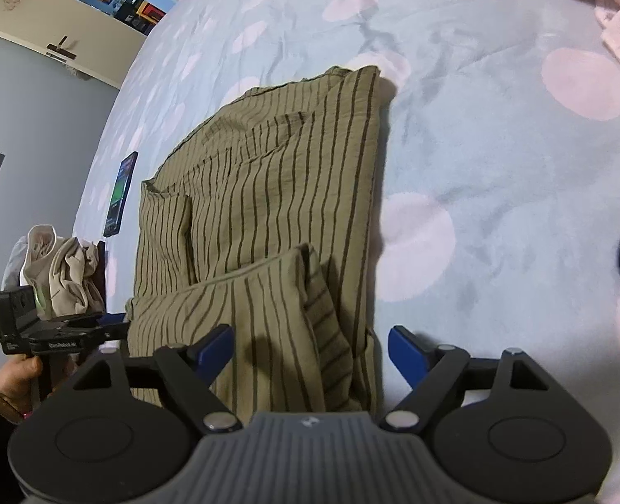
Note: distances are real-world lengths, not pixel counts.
* **pixel column 112, row 42 ↔ pixel column 366, row 229 distance:** 253.8 centimeters.
* **pixel column 495, row 270 range from camera:** 14.4 centimeters.
* **pixel column 106, row 51 z distance from camera:** 149.8 centimeters.
* **excess range of pixel column 486, row 238 relative to pixel column 424, row 363:** 5.8 centimeters.
* **camera-to-pixel column 366, row 229 distance:** 18.7 centimeters.
* **est. distance pixel column 495, row 270 to pixel column 486, row 238:** 1.8 centimeters.
